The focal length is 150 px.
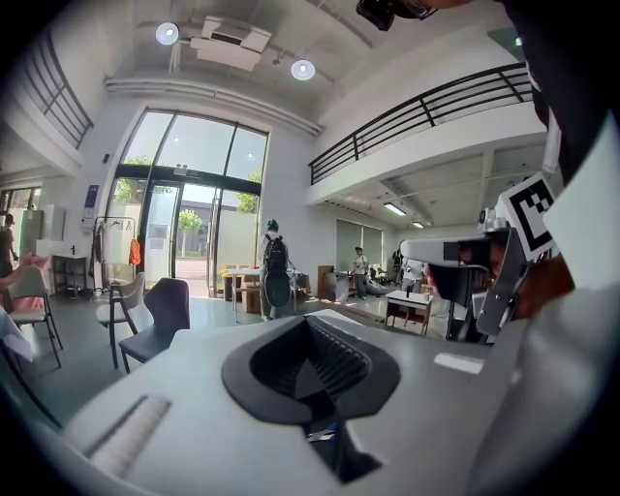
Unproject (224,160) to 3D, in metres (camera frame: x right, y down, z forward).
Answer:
(-2.044, -2.108, 3.025)

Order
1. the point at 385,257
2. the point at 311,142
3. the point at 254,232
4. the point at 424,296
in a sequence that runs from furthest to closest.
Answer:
the point at 385,257
the point at 311,142
the point at 254,232
the point at 424,296

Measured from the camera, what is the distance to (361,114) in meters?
2.669

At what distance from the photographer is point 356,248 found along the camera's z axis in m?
4.874

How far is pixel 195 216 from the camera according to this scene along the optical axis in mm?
2748

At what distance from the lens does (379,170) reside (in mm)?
2193

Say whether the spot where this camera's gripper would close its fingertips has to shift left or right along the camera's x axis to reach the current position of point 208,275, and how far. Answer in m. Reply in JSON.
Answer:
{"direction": "left", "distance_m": 2.226}

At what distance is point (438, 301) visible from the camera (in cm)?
305.3

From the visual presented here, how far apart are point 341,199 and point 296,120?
275.5cm

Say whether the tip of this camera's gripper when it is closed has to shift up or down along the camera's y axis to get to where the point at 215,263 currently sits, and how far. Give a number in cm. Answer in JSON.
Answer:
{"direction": "down", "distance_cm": 35.6}

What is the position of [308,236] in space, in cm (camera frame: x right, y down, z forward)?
(3.1, -25.3, 410.7)

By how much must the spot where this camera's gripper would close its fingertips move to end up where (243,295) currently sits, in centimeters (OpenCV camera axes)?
(-125.3, 92.9, 254.0)

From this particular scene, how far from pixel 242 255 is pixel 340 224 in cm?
324.2

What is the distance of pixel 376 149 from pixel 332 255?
3.168 meters

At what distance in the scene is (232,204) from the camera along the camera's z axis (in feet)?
10.526

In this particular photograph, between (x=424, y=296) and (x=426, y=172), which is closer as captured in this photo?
(x=424, y=296)

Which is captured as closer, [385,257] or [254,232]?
[254,232]

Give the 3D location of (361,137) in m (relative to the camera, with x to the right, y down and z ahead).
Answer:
(1.189, -2.382, 2.665)

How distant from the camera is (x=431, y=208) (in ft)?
12.597

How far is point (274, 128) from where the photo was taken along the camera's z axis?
11.580 ft

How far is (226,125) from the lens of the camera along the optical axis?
298.4 cm

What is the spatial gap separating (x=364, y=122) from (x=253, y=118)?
2.909m

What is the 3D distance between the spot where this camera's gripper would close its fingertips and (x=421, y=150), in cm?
265.8

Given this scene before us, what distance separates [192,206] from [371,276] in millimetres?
6368

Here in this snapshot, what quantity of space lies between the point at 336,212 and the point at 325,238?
3.315ft

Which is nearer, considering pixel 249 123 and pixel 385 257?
pixel 249 123

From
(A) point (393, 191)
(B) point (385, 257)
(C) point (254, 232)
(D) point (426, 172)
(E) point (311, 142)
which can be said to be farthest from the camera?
(B) point (385, 257)
